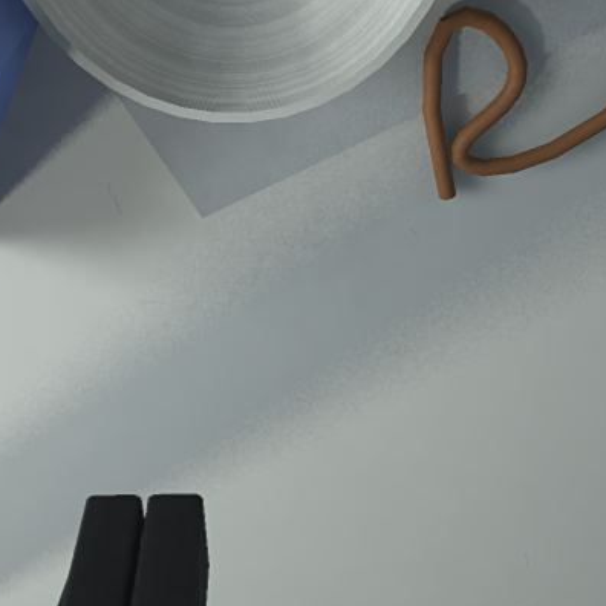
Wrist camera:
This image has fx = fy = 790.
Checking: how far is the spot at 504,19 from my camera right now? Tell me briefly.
The camera is 9 inches from the spot at 504,19.
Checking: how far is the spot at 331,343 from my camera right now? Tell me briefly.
The camera is 12 inches from the spot at 331,343.
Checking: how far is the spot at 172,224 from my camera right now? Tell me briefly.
The camera is 11 inches from the spot at 172,224.
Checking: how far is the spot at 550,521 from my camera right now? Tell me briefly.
The camera is 15 inches from the spot at 550,521.
